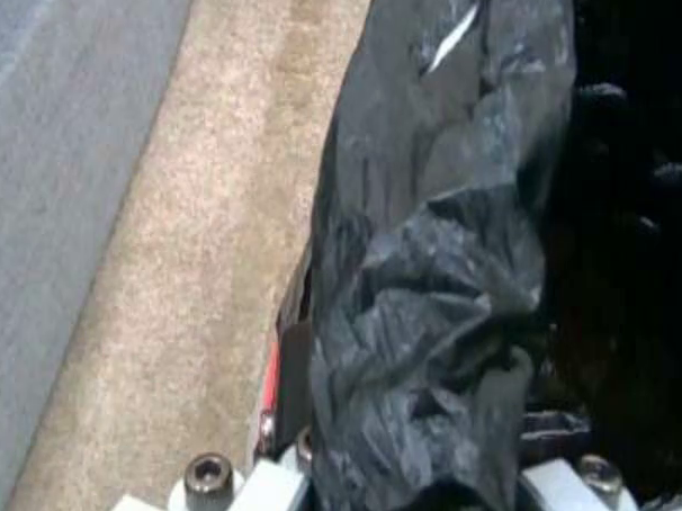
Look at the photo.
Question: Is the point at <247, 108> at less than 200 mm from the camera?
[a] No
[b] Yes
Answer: a

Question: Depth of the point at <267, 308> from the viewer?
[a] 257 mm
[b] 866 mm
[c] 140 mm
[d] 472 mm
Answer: d

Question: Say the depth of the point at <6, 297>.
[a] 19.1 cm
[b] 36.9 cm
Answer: b

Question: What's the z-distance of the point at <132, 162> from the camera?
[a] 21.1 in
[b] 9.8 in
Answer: a

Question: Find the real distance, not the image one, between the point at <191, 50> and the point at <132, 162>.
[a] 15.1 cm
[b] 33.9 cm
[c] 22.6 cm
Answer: a

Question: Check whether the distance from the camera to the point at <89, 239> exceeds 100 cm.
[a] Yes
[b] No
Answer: b

